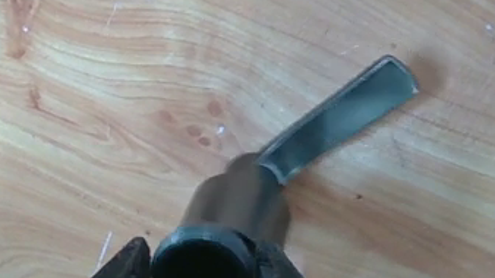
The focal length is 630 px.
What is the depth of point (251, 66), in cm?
20.0
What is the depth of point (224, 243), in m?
0.148
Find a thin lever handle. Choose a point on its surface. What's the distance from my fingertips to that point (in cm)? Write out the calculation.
Where the fingertips would meet: pixel (204, 259), depth ≈ 14.9 cm
Thin lever handle: pixel (380, 88), depth ≈ 17.6 cm
Forward = object depth − fingertip depth = 17.6 − 14.9 = 2.7 cm
Right of the fingertips ≈ 4.8 cm
Down from the fingertips ≈ -4.4 cm
Distance = √(forward² + right² + down²) = √(2.7² + 4.8² + (-4.4)²) = 7.0 cm
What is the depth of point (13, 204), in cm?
25.2
